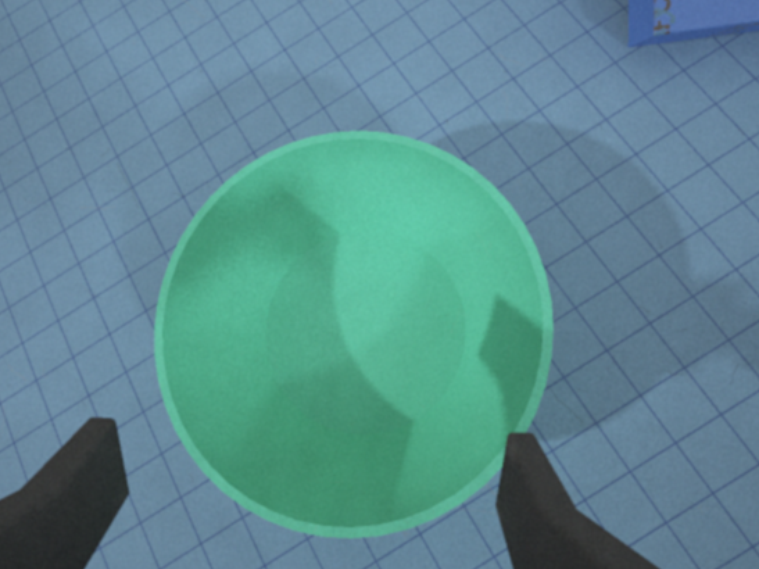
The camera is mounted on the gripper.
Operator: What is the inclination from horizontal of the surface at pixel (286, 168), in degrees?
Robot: 73 degrees
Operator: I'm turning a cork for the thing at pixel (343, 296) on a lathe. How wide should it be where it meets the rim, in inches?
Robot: 4.4 inches
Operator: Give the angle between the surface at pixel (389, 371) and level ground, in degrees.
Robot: 0 degrees
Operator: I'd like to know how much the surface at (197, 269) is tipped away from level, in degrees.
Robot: 69 degrees
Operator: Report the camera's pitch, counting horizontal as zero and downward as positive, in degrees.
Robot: 77 degrees
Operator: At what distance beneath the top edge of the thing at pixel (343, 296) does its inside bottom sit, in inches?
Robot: 1.4 inches
